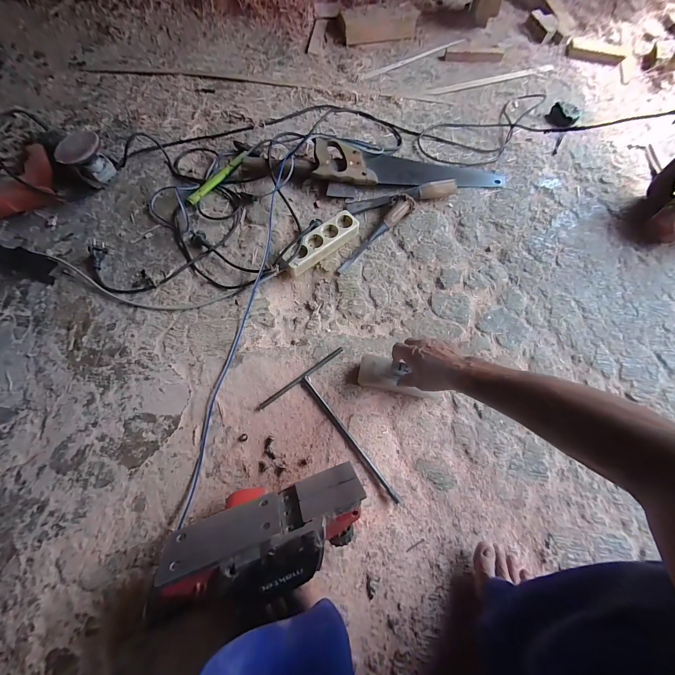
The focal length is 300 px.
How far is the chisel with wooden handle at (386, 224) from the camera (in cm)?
72.3
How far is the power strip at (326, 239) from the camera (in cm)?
70.8
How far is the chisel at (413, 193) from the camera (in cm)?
76.8
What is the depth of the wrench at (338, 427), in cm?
56.7
